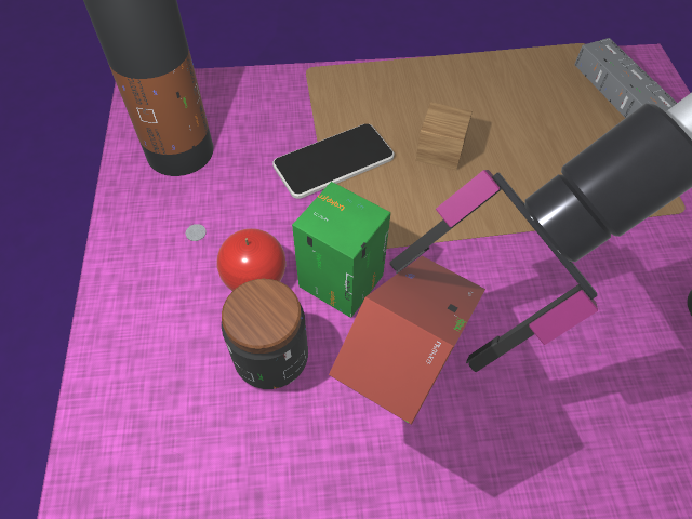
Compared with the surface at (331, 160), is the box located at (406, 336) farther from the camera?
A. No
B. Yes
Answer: A.
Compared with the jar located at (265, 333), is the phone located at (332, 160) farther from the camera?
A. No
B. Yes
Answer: B.
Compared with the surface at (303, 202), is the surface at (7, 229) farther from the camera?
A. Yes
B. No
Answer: A.
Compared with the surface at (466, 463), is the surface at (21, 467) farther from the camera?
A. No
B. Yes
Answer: B.
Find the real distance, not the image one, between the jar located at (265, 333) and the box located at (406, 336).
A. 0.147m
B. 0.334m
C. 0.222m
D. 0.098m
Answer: A.
